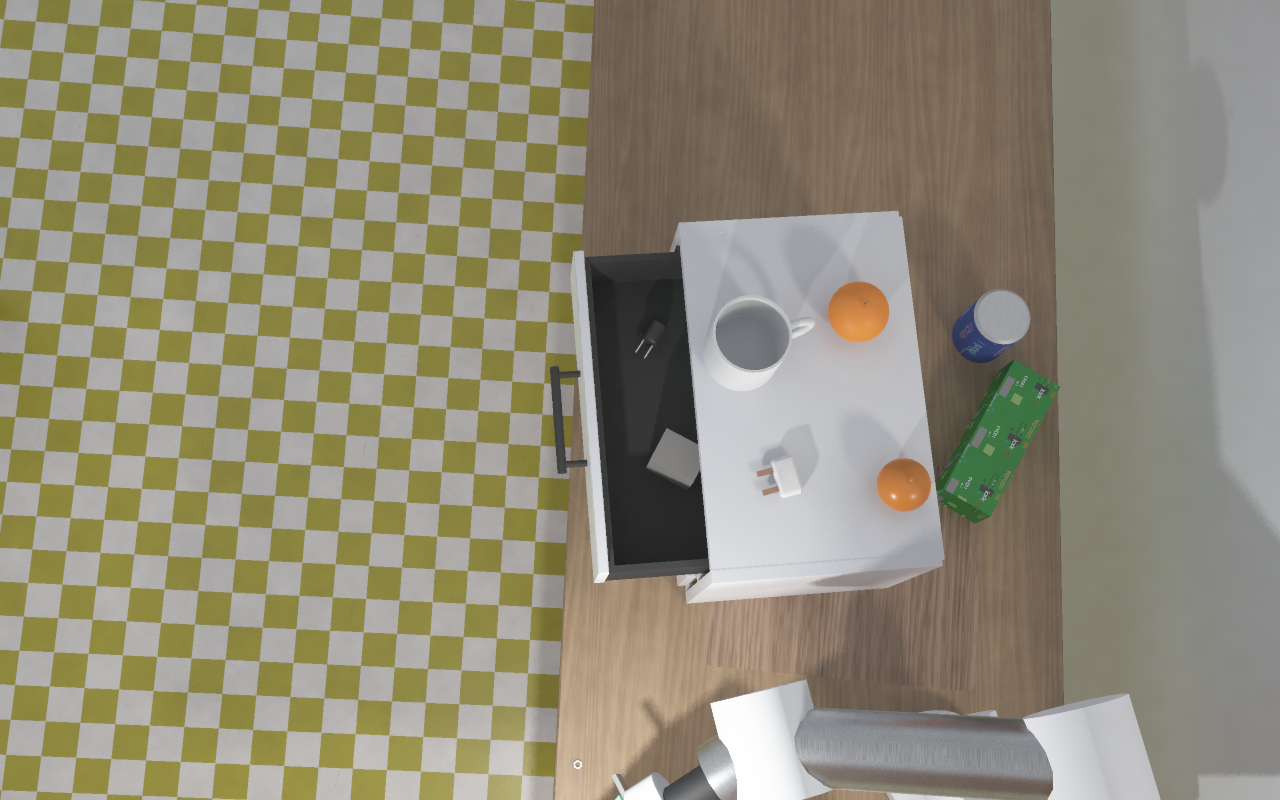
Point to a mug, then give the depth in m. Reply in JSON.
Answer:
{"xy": [750, 342], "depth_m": 1.766}

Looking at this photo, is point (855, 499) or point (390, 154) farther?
point (390, 154)

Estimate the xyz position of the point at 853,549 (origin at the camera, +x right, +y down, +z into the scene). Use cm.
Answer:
(24.1, 16.8, 172.8)

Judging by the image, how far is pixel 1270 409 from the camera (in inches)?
70.19

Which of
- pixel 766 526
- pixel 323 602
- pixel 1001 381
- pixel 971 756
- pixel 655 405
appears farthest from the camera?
pixel 323 602

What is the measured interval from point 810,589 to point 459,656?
0.859 metres

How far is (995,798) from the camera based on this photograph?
1556mm

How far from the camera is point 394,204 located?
272.9 cm

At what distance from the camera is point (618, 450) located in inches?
73.04

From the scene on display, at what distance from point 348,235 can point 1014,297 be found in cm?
125.0

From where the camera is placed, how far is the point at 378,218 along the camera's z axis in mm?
2721

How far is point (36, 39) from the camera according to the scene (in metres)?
2.742

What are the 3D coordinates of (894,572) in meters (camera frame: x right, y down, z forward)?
(0.293, 0.199, 1.767)

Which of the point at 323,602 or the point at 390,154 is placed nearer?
the point at 323,602

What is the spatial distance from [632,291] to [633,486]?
0.244 meters

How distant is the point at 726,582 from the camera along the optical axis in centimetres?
171.1

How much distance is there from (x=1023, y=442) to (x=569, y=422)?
0.928 meters

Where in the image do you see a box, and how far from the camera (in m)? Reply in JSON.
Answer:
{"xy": [995, 441], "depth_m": 1.973}

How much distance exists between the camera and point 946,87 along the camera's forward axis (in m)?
2.149
